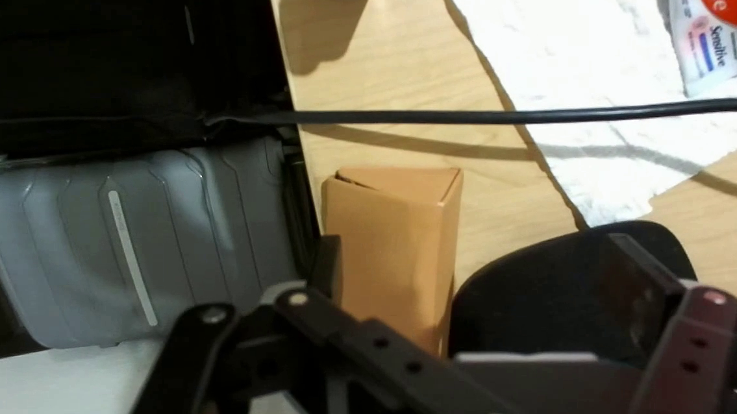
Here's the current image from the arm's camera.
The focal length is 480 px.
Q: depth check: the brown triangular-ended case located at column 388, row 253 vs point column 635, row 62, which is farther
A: point column 635, row 62
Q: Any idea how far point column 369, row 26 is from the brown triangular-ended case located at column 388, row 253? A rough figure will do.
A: 0.11 meters
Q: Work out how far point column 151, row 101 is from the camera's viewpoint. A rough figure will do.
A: 0.72 meters
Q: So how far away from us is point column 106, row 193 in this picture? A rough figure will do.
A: 0.79 meters
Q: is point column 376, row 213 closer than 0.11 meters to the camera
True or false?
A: false
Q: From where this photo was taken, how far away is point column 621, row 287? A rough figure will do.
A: 0.14 meters
